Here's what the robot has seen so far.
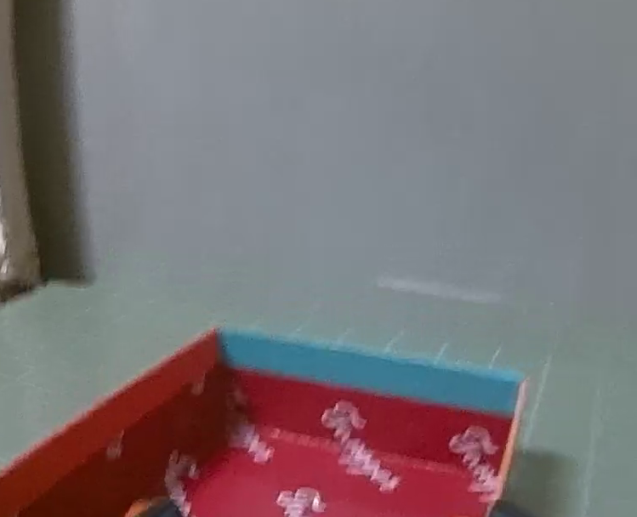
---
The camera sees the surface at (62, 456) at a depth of 0.23 m.
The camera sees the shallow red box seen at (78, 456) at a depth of 0.24 m.
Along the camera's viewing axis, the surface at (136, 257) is 0.66 m out.
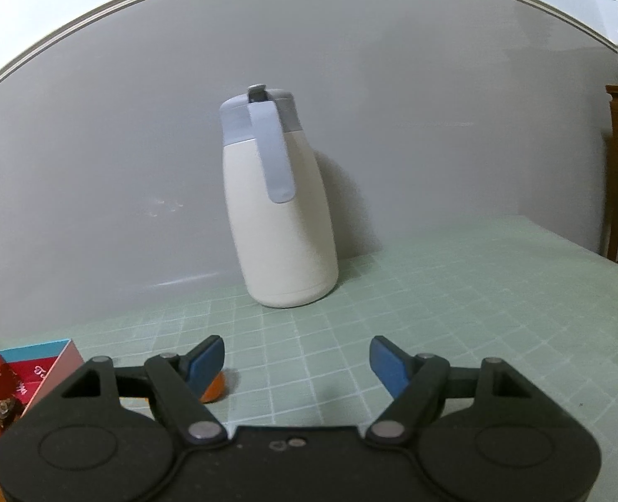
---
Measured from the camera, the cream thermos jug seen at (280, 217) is 0.34 m away.
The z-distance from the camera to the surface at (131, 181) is 0.43 m.
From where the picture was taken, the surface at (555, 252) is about 0.38 m away.
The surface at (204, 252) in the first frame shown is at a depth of 0.62 m.
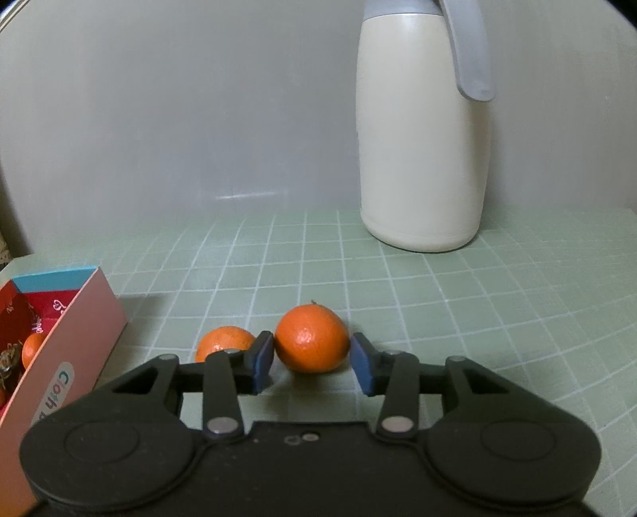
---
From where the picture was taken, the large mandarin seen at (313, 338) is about 0.13 m away.
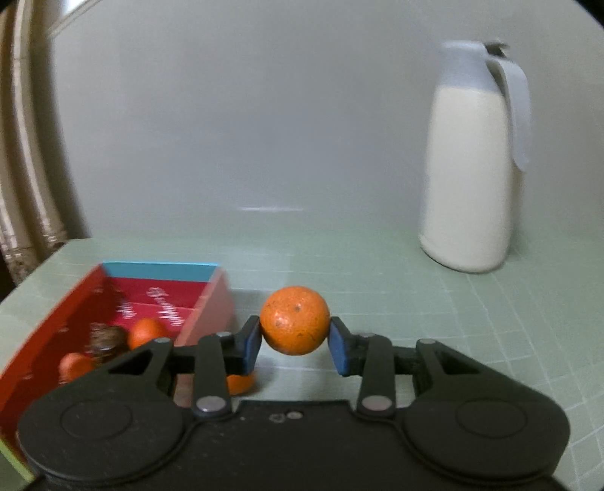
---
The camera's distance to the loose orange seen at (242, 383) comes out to 0.18 m.
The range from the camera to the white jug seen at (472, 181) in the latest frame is 0.24 m.
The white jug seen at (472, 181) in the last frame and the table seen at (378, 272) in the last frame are 0.15 m apart.
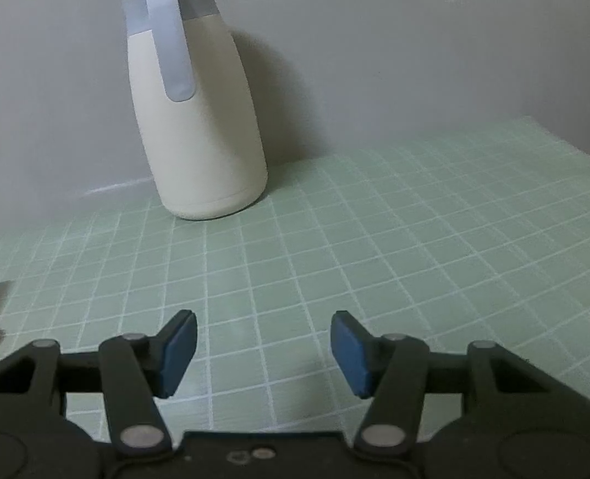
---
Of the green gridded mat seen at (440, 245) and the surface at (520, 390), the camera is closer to the surface at (520, 390).
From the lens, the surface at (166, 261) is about 0.38 m away.
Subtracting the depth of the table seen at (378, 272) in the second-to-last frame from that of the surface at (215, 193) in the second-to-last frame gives 0.14 m.
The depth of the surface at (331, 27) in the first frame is 0.51 m.
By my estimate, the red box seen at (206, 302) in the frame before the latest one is 0.21 m from the camera.
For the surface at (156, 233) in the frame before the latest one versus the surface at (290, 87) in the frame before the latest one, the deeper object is the surface at (156, 233) in the frame before the latest one.
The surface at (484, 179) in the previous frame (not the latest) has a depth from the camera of 0.23 m.
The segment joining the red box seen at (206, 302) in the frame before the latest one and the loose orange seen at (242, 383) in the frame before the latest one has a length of 0.07 m.
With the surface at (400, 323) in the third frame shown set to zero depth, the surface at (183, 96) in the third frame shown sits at 0.11 m.
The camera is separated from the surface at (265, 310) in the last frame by 0.30 m.
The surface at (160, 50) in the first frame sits 0.59 m from the camera.
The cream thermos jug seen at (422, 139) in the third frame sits 0.20 m from the camera.
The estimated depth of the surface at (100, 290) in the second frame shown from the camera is 0.47 m.
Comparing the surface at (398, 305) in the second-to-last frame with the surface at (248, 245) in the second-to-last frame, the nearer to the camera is the surface at (398, 305) in the second-to-last frame.
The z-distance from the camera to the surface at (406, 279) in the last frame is 0.30 m.
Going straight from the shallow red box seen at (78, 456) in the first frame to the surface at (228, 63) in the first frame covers 0.41 m.
